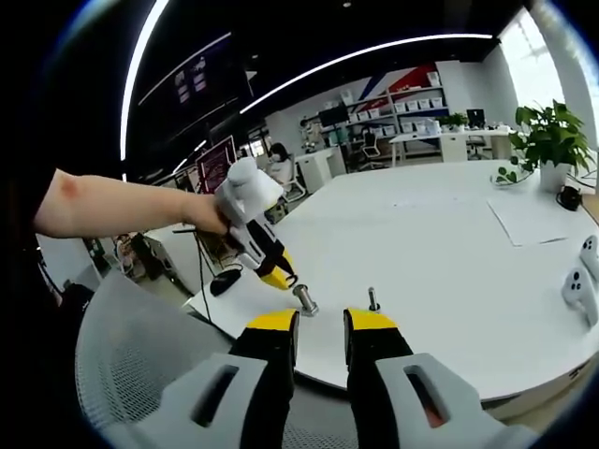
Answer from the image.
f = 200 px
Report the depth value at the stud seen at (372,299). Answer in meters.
~0.30 m

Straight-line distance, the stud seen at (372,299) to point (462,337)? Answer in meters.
~0.17 m

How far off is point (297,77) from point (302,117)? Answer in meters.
~1.98 m

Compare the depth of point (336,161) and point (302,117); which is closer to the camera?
Point (336,161)

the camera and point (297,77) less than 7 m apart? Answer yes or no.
Yes

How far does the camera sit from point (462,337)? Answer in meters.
~0.19 m

